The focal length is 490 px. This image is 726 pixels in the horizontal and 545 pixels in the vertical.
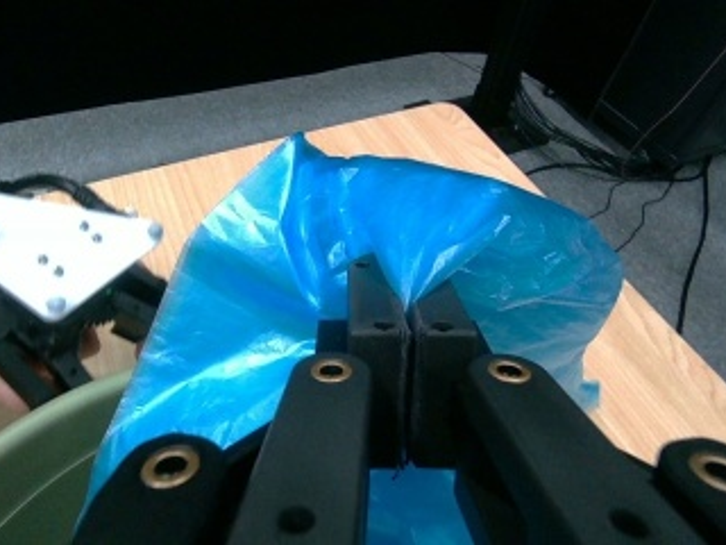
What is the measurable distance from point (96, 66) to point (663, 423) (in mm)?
1314

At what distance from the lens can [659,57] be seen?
1.311 m

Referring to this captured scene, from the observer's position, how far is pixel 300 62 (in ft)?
4.596

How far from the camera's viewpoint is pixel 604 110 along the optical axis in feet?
4.902

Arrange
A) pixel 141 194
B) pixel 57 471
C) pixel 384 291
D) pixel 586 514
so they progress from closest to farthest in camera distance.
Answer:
pixel 586 514 < pixel 384 291 < pixel 57 471 < pixel 141 194

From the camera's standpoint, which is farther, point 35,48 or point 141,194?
point 35,48

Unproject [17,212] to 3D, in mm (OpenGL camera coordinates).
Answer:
(-133, 23, -183)

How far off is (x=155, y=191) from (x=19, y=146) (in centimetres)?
100.3

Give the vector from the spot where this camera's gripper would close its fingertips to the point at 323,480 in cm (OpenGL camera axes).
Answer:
(-0.8, -1.6, 6.0)

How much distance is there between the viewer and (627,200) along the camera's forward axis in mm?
1473

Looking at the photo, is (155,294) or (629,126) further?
(629,126)

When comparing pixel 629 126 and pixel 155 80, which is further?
pixel 629 126

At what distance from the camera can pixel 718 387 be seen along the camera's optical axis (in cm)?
42.0

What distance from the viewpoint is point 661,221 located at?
4.697 feet

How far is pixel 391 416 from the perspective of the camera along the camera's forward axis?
81 mm

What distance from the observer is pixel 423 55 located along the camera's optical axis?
1.636 metres

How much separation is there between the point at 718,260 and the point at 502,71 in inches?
30.63

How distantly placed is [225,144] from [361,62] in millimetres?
508

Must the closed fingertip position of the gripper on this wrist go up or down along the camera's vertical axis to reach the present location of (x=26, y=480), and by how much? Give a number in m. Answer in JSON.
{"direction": "down", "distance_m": 0.065}

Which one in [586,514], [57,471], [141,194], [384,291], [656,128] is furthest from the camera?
[656,128]

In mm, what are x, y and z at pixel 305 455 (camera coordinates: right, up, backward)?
(-7, -21, -56)

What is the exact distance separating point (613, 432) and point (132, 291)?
0.359 metres

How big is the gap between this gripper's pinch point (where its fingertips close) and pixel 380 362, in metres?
0.034

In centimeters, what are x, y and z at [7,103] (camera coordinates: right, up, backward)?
(-83.9, 40.0, -112.0)

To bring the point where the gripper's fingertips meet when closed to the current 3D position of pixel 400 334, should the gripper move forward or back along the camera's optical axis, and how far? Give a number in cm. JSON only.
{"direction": "back", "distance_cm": 3.3}

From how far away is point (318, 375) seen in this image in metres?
0.071

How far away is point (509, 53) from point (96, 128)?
1143 mm
